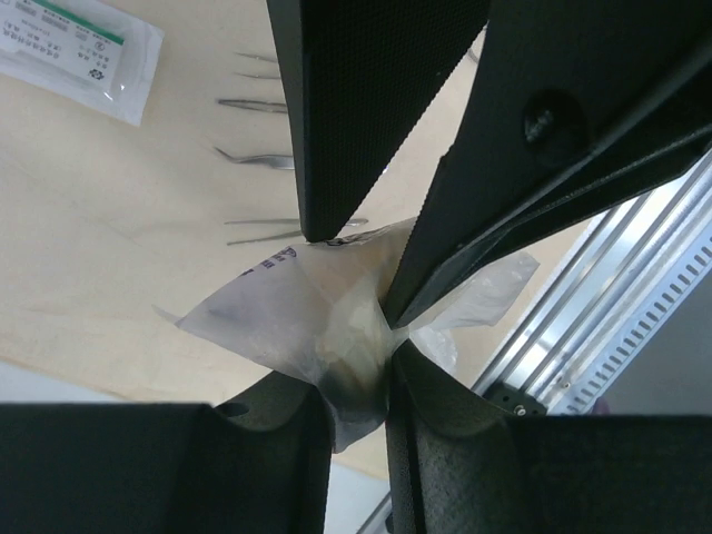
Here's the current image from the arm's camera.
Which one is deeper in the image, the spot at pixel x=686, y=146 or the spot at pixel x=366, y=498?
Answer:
The spot at pixel x=366, y=498
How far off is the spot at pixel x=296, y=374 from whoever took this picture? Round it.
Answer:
Around 9 cm
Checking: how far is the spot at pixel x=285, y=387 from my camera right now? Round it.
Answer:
Around 9 cm
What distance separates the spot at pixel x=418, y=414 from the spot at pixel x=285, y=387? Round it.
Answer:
Around 3 cm
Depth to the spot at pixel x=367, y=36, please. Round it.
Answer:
Around 8 cm
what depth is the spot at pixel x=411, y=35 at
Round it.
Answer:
Around 9 cm
